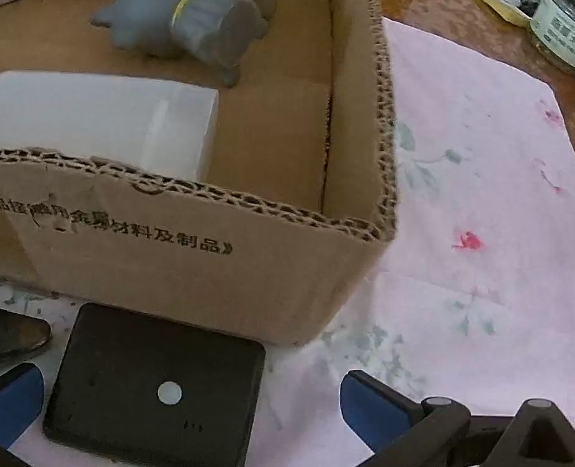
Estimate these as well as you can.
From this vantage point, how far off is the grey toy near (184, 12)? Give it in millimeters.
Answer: 172 mm
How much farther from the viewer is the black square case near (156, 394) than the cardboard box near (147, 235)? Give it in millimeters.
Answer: 30 mm
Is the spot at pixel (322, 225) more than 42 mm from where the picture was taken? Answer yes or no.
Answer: yes
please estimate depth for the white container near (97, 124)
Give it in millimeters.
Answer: 131 mm
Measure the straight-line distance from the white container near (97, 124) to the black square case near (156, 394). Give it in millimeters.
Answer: 88 mm
